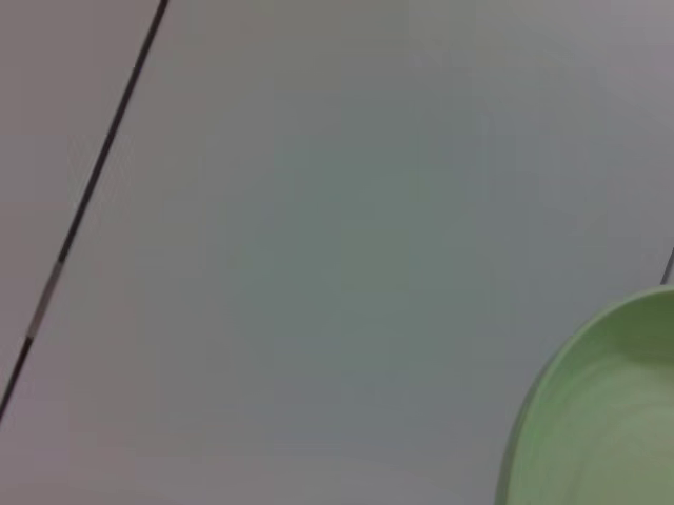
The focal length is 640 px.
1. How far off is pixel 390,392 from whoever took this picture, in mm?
Approx. 425 millimetres
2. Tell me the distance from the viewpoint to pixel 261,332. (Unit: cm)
Approx. 40.2 centimetres
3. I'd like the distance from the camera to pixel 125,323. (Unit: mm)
Approx. 381 millimetres
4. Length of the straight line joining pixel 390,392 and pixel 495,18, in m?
Approx. 0.259 metres
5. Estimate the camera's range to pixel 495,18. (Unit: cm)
Approx. 43.0 centimetres
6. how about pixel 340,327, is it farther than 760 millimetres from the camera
Nope
